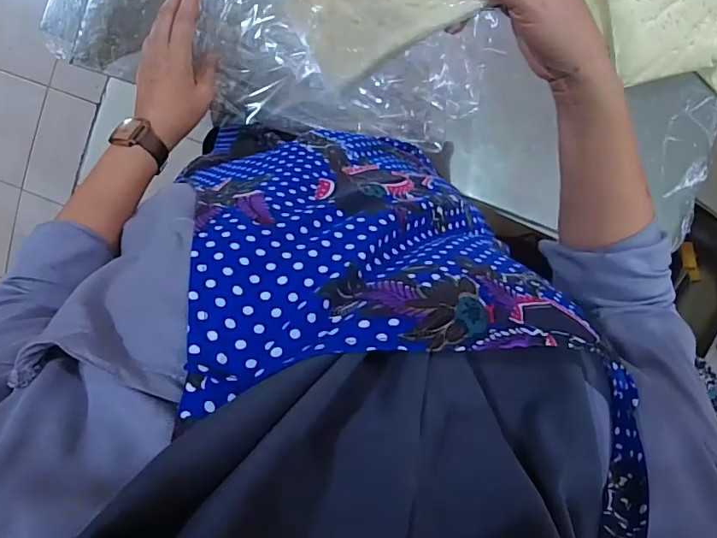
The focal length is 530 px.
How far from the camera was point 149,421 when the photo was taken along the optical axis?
0.178 metres

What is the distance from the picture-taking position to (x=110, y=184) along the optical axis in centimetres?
41.0

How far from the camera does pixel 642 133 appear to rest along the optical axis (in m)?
0.658

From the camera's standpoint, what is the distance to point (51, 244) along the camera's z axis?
1.210ft

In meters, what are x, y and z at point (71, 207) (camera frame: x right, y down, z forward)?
(-0.243, -0.047, 0.396)

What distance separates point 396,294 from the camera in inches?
8.57

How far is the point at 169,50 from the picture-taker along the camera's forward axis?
42.4 cm

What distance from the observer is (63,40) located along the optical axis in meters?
0.475

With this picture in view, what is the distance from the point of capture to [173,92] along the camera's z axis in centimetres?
43.2

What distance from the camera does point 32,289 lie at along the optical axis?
1.091 ft
